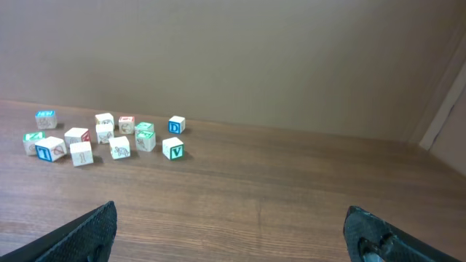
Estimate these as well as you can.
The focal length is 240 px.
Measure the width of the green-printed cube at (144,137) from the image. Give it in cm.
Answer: 3.5 cm
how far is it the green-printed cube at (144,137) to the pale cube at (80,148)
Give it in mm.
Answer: 106 mm
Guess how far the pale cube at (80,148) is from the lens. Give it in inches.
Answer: 15.6 in
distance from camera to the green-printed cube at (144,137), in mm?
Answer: 451 mm
